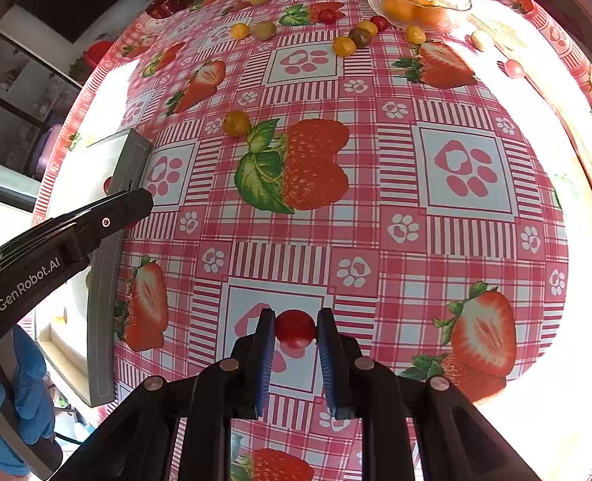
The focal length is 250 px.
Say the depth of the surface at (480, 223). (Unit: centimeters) roughly 12.8 centimeters
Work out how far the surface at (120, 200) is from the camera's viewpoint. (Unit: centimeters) roughly 11.9 centimeters
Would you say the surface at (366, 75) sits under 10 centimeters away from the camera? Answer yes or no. no
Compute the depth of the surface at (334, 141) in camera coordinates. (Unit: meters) roughly 0.169 meters
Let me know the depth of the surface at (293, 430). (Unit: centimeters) roughly 13.0 centimeters
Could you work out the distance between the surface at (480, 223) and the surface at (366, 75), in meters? roughly 0.150 meters
